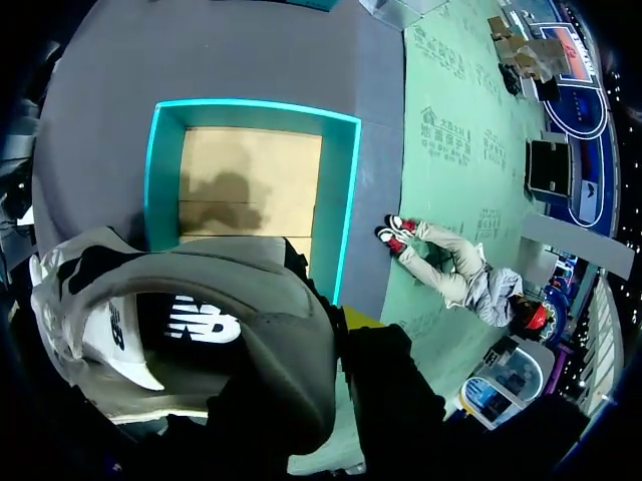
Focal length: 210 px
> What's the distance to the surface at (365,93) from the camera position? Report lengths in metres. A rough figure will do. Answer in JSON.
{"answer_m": 1.16}
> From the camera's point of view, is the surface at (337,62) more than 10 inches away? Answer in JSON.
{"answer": true}
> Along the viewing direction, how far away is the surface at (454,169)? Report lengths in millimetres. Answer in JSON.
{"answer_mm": 1634}
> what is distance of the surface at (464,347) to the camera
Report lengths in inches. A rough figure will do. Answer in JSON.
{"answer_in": 112}
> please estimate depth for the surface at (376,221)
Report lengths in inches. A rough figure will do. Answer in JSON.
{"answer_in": 56}
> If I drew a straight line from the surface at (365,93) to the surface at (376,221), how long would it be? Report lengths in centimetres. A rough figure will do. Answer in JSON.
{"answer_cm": 88}
